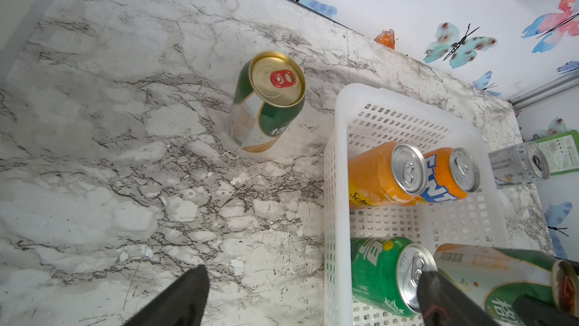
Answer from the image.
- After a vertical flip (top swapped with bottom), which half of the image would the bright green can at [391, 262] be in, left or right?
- right
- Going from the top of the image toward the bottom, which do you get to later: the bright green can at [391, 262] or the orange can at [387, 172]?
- the bright green can
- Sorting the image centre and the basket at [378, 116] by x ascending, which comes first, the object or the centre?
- the centre
